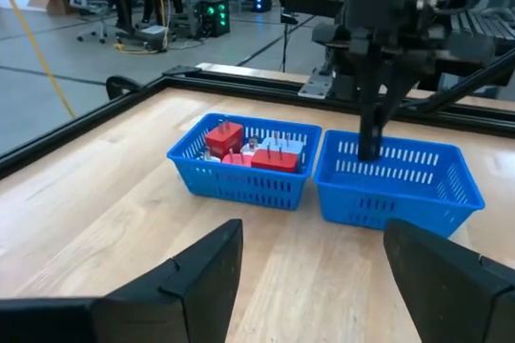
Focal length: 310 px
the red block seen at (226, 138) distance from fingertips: 26.3 centimeters
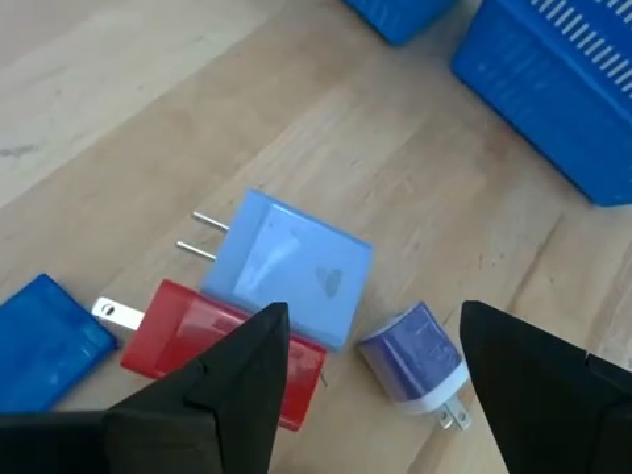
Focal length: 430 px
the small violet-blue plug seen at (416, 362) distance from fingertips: 6.1 centimeters
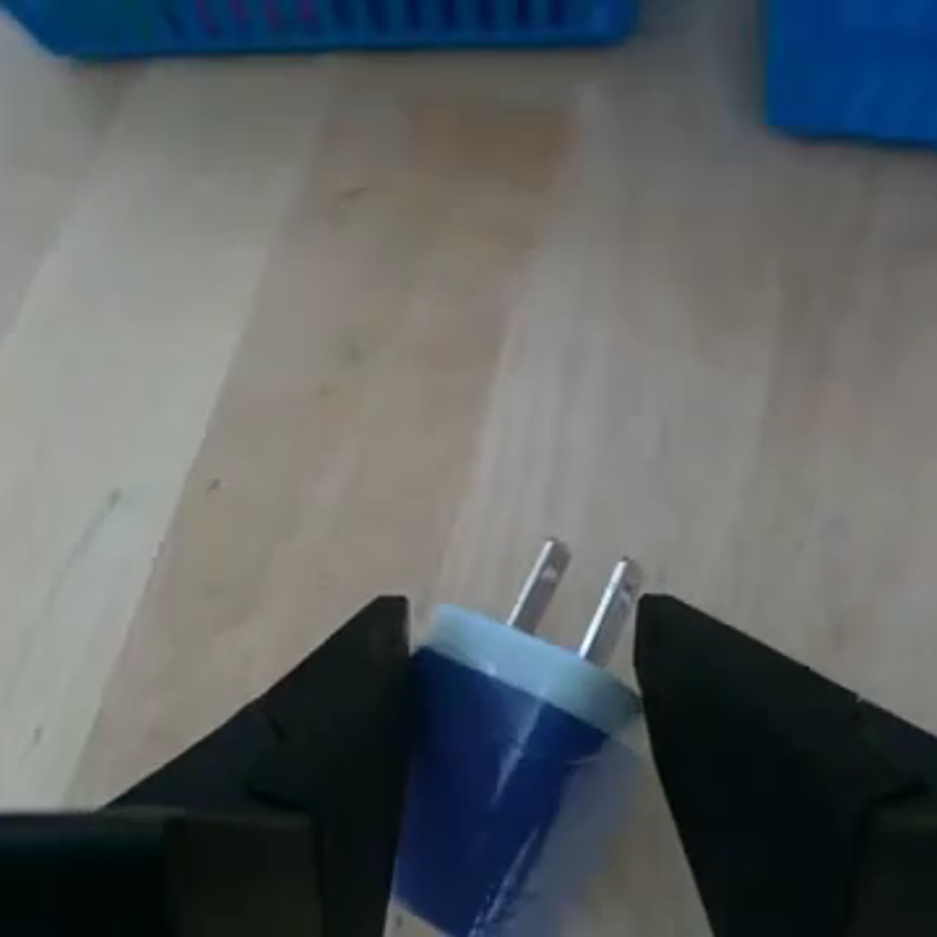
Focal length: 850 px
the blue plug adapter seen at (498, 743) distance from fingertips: 1.8 centimeters
